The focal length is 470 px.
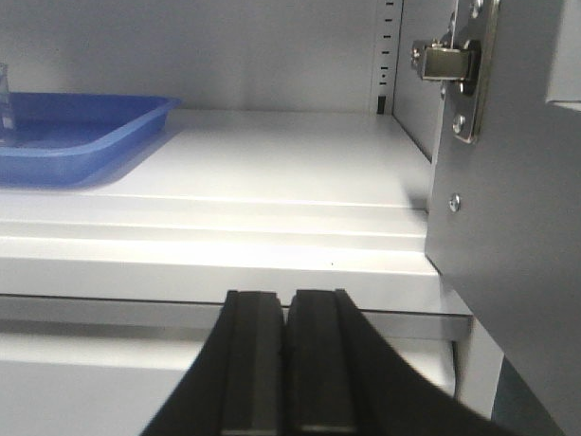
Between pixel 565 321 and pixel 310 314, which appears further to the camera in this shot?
pixel 565 321

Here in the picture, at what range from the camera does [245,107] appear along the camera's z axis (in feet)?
2.188

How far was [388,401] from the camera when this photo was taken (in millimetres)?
71

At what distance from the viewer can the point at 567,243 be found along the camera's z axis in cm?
15.5

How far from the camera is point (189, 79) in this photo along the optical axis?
0.657 meters

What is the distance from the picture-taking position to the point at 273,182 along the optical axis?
1.244 feet

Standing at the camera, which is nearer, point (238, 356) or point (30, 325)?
point (238, 356)

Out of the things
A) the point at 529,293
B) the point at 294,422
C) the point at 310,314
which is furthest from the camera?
the point at 529,293

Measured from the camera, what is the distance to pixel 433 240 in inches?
10.19

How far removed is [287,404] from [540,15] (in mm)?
155

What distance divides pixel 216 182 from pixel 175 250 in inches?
4.89

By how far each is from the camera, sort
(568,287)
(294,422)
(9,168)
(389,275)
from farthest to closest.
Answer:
(9,168), (389,275), (568,287), (294,422)

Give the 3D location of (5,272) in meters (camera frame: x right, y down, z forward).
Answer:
(-0.152, 0.029, 0.253)

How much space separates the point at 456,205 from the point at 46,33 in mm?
632

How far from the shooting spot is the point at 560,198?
157mm

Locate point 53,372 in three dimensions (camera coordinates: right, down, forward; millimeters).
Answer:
(-137, 90, 277)

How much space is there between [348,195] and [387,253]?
0.096 meters

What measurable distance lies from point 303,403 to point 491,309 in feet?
0.494

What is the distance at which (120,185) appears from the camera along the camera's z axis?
358mm

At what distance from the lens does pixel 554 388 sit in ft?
0.521

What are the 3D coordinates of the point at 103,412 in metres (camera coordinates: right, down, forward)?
(-0.110, 0.115, 0.283)

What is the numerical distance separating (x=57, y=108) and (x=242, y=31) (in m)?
0.256

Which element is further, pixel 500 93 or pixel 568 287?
pixel 500 93
